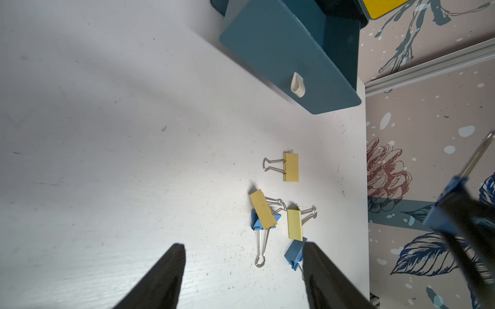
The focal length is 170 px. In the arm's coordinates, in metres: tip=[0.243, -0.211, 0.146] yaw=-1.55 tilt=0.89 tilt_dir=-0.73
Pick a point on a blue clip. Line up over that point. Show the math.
Blue clip: pixel (293, 255)
Going straight down, the gripper lands at: (167, 212)
Gap right in the image ≈ 0.209 m
Gap up in the image ≈ -0.092 m
Image right, in the arm's axes = (cos(yaw), sin(yaw)) = (cos(-1.55), sin(-1.55)) = (0.021, -1.000)
Image up, in the arm's axes = (-sin(yaw), cos(yaw)) = (1.000, 0.021)
Move = gap right × image right + gap up × image up = 0.209 × (0.021, -1.000) + (-0.092) × (1.000, 0.021) = (-0.088, -0.211) m
Goal = tip + move = (0.243, -0.211) + (-0.088, -0.211) = (0.155, -0.422) m
Distance to move = √((-0.088)² + (-0.211)²) = 0.229 m
Lined up before the move (within 0.02 m)? 0.229 ≥ 0.02, so no
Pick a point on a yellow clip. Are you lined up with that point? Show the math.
Yellow clip: pixel (258, 200)
Going straight down, the gripper lands at: (167, 212)
Gap right in the image ≈ 0.124 m
Gap up in the image ≈ 0.004 m
Image right, in the arm's axes = (cos(yaw), sin(yaw)) = (cos(-1.55), sin(-1.55)) = (0.021, -1.000)
Image up, in the arm's axes = (-sin(yaw), cos(yaw)) = (1.000, 0.021)
Move = gap right × image right + gap up × image up = 0.124 × (0.021, -1.000) + 0.004 × (1.000, 0.021) = (0.007, -0.124) m
Goal = tip + move = (0.243, -0.211) + (0.007, -0.124) = (0.250, -0.335) m
Distance to move = √(0.007² + (-0.124)²) = 0.124 m
Lined up (within 0.02 m)? 0.124 ≥ 0.02, so no
